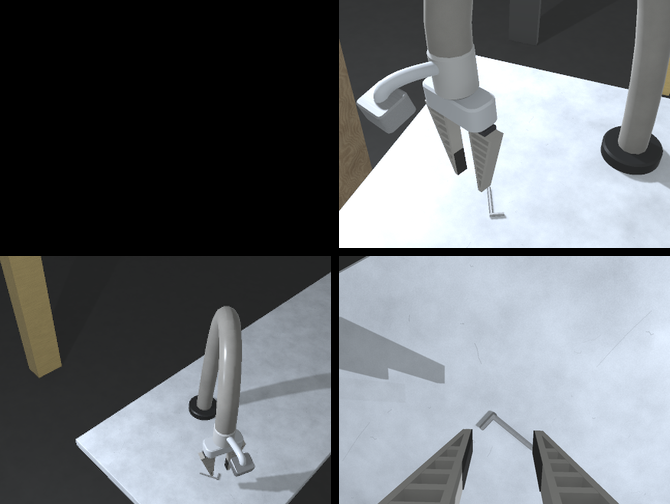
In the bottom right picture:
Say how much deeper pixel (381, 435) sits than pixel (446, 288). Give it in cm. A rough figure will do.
5 centimetres
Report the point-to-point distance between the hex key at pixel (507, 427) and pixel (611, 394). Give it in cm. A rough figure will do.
9 centimetres
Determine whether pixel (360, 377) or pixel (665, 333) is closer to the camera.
pixel (665, 333)
